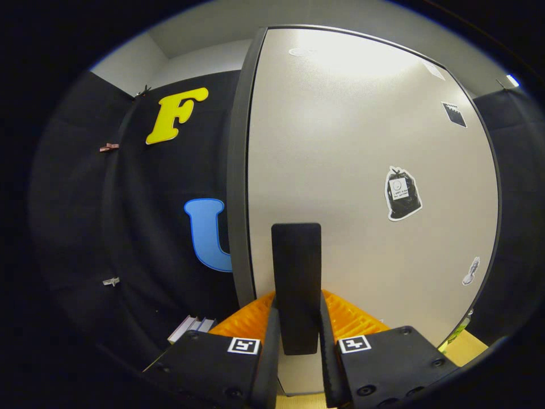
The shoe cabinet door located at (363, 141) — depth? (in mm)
The shoe cabinet door located at (363, 141) sits about 137 mm away.
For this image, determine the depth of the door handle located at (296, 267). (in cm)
The camera is 10.7 cm from the door handle located at (296, 267).
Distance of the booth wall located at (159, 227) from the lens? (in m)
Somewhere near 0.630 m.
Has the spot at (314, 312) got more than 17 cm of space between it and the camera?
No
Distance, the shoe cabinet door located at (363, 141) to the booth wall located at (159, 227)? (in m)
Approximately 0.737 m.
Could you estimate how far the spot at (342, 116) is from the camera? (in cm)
The camera is 13.9 cm from the spot at (342, 116).
